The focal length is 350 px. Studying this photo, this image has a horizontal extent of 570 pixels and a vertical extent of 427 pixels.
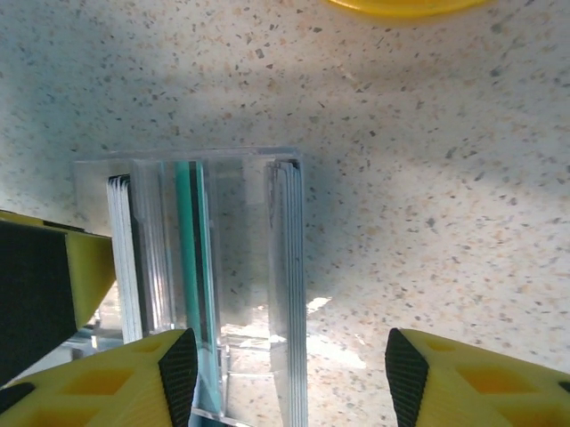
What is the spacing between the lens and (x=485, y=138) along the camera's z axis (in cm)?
14.9

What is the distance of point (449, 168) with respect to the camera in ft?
0.507

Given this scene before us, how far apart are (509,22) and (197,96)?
0.141m

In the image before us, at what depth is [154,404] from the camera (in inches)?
2.64

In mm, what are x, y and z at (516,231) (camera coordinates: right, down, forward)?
(102, 6, 153)

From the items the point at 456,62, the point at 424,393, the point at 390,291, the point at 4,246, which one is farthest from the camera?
the point at 390,291

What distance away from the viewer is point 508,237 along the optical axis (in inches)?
6.07

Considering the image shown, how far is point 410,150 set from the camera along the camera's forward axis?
15.7 centimetres

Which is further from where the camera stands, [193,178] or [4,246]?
[193,178]

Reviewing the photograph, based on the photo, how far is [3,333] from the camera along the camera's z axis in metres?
0.104

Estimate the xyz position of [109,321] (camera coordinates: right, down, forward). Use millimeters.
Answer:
(-106, 63, 208)

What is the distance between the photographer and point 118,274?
5.67 inches

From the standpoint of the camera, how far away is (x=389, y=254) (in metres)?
0.166

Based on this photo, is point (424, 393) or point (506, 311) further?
point (506, 311)

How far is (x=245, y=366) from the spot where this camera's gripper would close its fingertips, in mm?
114

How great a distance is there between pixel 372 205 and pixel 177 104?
0.110m

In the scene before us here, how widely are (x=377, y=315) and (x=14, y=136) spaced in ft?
0.740

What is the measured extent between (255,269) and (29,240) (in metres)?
0.100

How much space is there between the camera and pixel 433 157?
155 mm

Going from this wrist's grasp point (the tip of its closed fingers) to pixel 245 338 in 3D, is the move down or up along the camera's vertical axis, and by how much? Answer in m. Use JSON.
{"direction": "down", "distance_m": 0.032}

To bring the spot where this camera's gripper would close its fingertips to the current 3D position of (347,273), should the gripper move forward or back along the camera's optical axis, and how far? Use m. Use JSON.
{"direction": "forward", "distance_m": 0.079}

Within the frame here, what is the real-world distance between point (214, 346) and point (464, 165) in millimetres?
152

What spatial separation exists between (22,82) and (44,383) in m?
0.197

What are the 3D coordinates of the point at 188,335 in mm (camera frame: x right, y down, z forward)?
(-24, 30, 87)

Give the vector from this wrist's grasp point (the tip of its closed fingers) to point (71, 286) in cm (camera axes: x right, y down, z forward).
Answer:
(-7.7, -1.0, 2.8)

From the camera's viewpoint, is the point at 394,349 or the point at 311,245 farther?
the point at 311,245

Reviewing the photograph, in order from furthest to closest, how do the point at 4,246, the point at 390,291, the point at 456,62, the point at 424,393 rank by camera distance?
the point at 390,291, the point at 456,62, the point at 4,246, the point at 424,393
